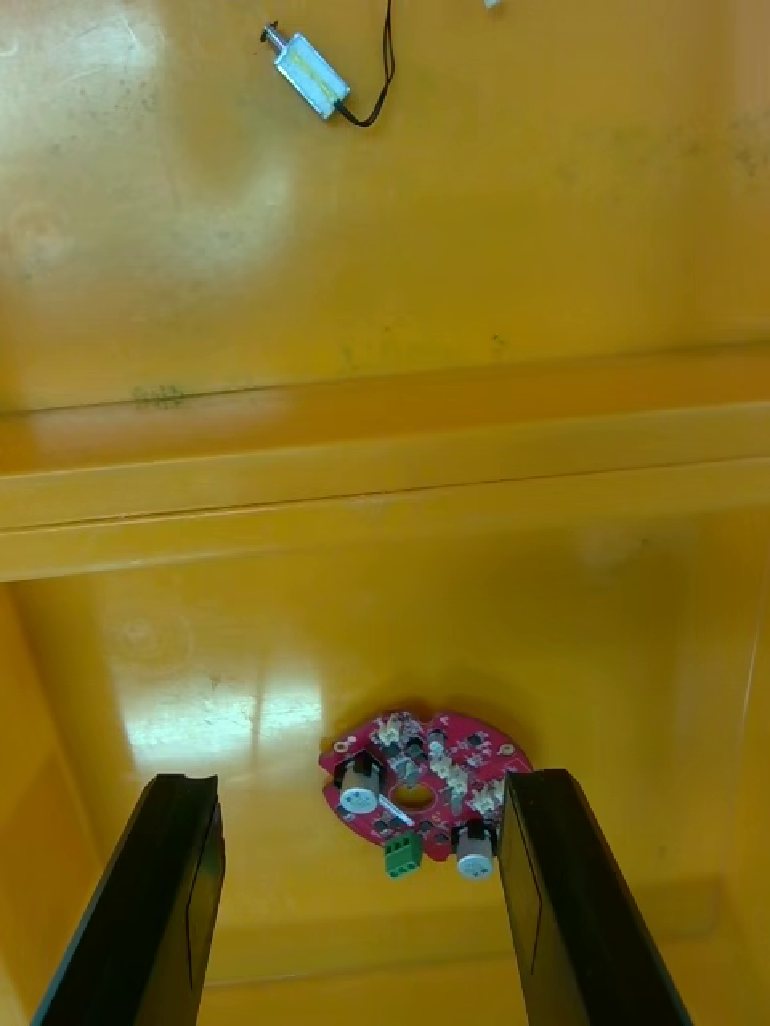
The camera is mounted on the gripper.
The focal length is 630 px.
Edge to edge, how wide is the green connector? 1.6 cm.
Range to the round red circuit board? 26.4 cm.
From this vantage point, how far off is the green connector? 28.0 cm.
